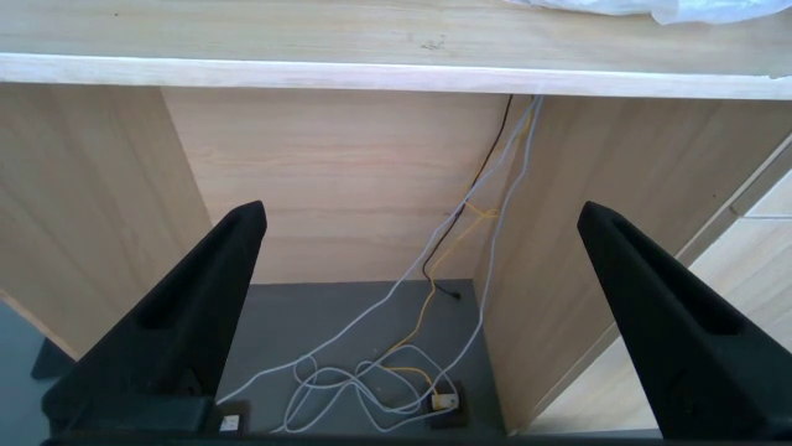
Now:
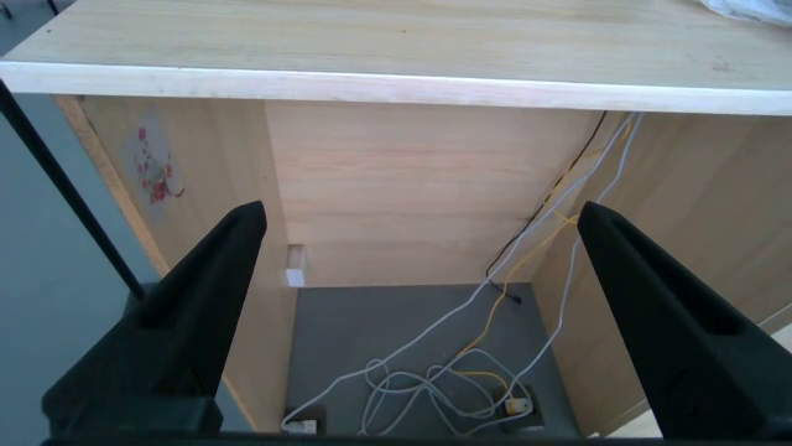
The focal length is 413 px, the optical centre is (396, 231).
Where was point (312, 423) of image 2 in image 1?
[235, 418]
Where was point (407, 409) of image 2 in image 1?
[331, 404]
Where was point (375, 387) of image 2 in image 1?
[301, 382]
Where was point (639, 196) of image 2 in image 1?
[542, 188]
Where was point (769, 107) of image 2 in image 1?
[433, 77]
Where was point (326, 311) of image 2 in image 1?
[261, 307]
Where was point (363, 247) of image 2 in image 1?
[293, 243]
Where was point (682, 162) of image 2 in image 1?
[570, 152]
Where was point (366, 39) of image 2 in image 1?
[52, 18]
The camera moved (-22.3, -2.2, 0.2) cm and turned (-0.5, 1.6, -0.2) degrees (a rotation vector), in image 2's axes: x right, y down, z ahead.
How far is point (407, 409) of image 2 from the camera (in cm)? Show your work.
In image 1: (331, 404)
Lens distortion: small
Without the rotation = (331, 404) rotated by (0.5, -1.6, 0.2) degrees = (319, 400)
Shift in x = 319 - 407 = -88 px
Pixels from centre = 319 - 396 = -77 px
Depth = (focal length * move right - pixels from centre * move ahead) / shift = (413 * (-22.3) - (-77) * 0.2) / (-88) = (-9209.9 - (-15.4)) / (-88) = -9194.5 / (-88) = 104.5 cm
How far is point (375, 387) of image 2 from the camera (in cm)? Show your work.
In image 1: (301, 382)
Lens distortion: small
Without the rotation = (301, 382) rotated by (0.5, -1.6, 0.2) degrees = (289, 379)
Shift in x = 289 - 375 = -86 px
Pixels from centre = 289 - 396 = -107 px
Depth = (focal length * move right - pixels from centre * move ahead) / shift = (413 * (-22.3) - (-107) * 0.2) / (-86) = (-9209.9 - (-21.4)) / (-86) = -9188.5 / (-86) = 106.8 cm
